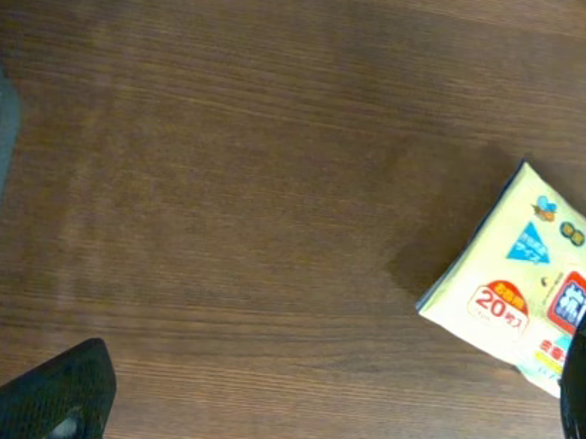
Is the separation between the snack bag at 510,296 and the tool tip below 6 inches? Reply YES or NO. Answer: NO
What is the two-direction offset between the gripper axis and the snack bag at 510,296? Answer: 4.5 inches to the right and 5.0 inches down
